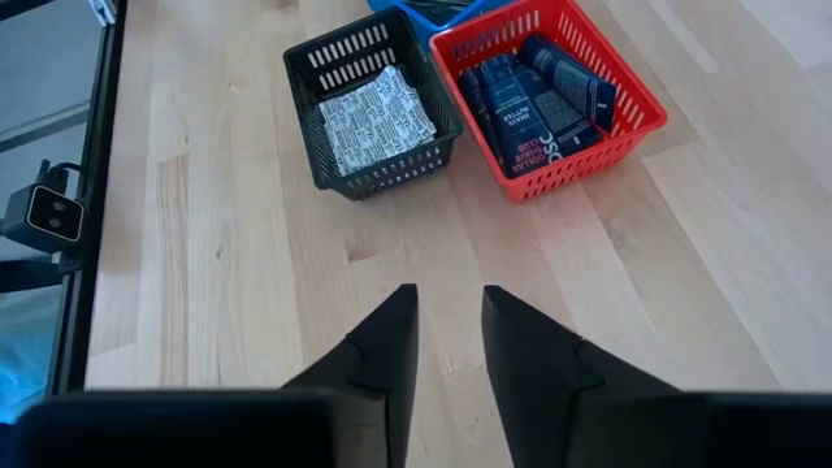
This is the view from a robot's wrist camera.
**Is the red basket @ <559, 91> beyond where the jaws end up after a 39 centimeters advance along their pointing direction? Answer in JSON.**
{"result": false}

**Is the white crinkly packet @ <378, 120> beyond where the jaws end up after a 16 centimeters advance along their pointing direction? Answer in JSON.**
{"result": true}

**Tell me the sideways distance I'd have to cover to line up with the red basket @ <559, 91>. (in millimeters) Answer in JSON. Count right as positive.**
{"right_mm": 103}

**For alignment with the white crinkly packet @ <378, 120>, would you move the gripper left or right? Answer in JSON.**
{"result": "left"}

